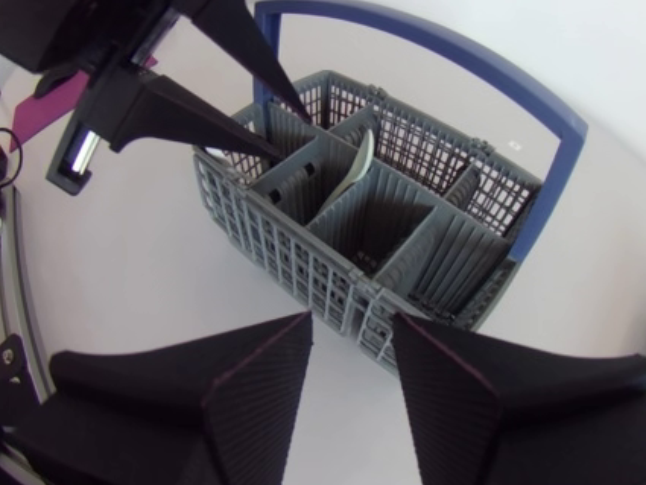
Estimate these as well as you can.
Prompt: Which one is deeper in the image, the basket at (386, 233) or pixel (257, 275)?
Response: pixel (257, 275)

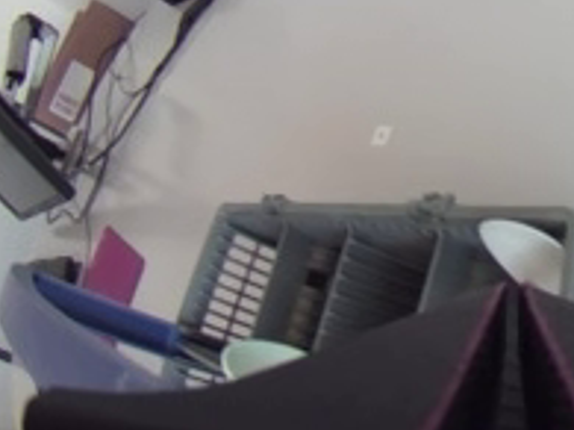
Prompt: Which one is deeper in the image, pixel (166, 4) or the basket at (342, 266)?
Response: pixel (166, 4)

